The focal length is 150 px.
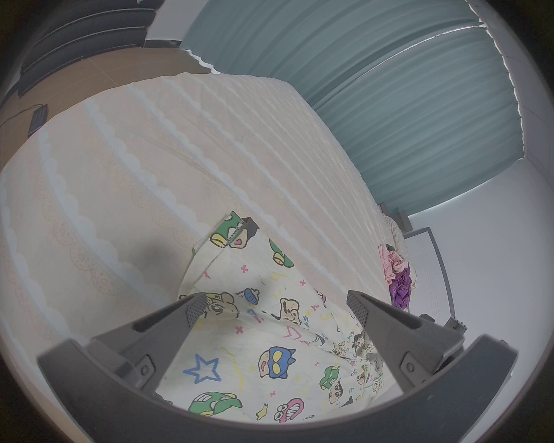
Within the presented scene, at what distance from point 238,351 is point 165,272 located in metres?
0.098

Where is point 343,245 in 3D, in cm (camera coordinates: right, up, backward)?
(17.9, -6.4, -38.2)

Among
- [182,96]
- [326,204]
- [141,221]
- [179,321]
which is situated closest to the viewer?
[179,321]

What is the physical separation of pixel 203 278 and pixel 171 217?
0.069m

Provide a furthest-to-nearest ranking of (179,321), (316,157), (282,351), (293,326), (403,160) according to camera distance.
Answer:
(403,160) > (316,157) > (293,326) > (282,351) > (179,321)

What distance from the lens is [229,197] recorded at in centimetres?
18.8

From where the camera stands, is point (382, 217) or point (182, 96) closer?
point (182, 96)

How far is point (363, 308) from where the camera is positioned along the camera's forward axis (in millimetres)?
72

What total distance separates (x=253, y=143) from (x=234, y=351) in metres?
0.318

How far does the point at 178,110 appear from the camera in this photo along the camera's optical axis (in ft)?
0.570

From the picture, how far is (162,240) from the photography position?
117mm

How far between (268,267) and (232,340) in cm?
8.6

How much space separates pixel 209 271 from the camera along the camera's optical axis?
0.123m

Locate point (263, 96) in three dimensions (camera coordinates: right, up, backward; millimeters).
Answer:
(-45, 433, -425)

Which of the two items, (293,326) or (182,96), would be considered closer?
(293,326)

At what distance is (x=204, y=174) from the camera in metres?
0.174

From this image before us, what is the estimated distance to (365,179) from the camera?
1511 millimetres

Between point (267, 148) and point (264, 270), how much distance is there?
9.75 inches

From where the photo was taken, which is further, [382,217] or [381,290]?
[382,217]

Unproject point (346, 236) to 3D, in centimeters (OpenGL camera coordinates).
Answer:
(20.8, -4.7, -41.9)

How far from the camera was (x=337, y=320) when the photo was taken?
0.810ft

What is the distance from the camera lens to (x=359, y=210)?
2.114 feet

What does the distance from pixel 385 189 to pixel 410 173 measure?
1.159 ft
